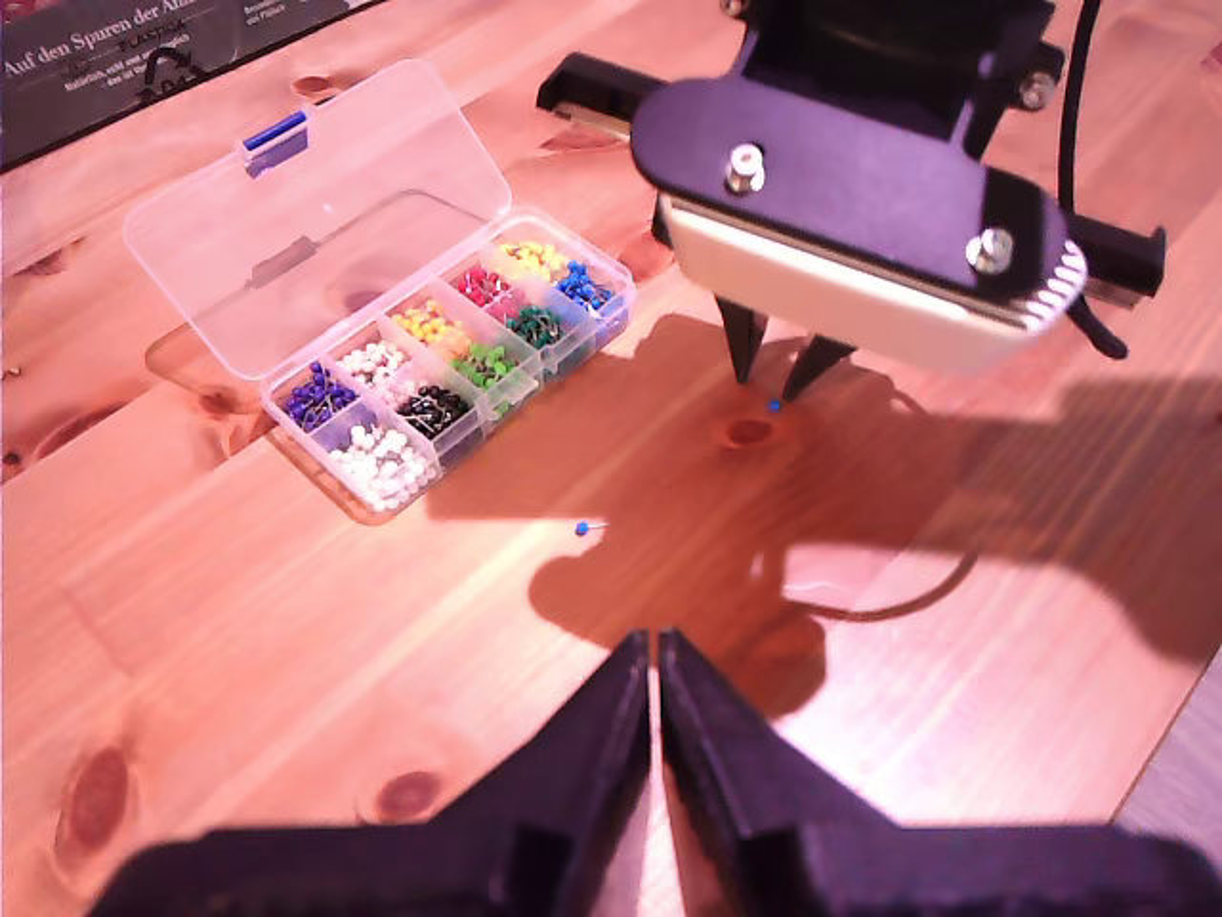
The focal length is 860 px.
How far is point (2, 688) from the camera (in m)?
0.253
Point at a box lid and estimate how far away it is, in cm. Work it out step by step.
Pixel: (354, 191)
Edge pixels: (177, 307), (464, 118)
Size in pixels = √((464 − 177)² + (307 − 118)²) = 344 px
True size ≈ 13.0 cm
Distance from the camera = focal length × true size ÷ size in pixels = 860 × 13.0 ÷ 344 = 32.5 cm
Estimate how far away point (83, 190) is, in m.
0.374
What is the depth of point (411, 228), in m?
0.358
